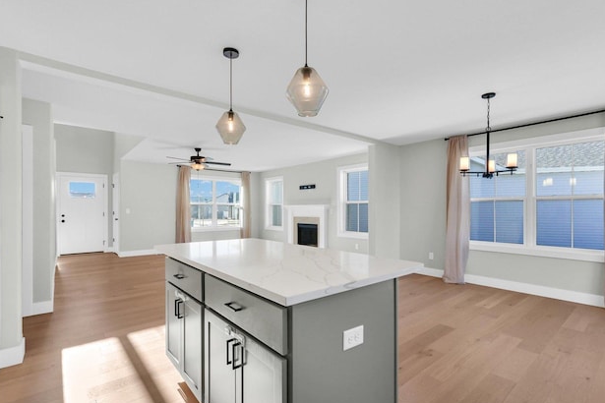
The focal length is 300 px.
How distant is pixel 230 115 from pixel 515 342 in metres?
3.22

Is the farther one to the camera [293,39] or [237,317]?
[293,39]

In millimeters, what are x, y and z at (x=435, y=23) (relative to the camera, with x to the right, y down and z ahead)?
(889, -1194, 1961)

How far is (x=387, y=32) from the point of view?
208 centimetres

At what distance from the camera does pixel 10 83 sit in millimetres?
2317

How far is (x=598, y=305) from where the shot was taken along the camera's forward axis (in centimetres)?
360

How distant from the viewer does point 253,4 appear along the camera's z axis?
1803 millimetres

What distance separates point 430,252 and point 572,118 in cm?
276

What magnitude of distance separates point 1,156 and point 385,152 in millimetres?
5011

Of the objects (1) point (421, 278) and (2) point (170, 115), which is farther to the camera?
(1) point (421, 278)

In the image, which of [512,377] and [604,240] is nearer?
[512,377]

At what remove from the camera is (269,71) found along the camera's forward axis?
8.79 ft

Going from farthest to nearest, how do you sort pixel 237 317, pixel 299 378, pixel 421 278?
pixel 421 278, pixel 237 317, pixel 299 378

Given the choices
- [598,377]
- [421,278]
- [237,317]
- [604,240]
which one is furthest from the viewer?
[421,278]

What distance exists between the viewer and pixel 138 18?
194cm

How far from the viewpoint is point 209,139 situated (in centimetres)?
523

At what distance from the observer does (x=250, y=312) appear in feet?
4.25

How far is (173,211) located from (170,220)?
0.25 m

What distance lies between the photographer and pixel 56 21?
198cm

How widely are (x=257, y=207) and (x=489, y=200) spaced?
6.82m

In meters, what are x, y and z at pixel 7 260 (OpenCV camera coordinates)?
(-2.27, 0.46, 2.31)

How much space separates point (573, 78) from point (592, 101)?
3.15ft

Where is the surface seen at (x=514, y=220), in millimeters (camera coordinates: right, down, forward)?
(3181, 288, 4393)
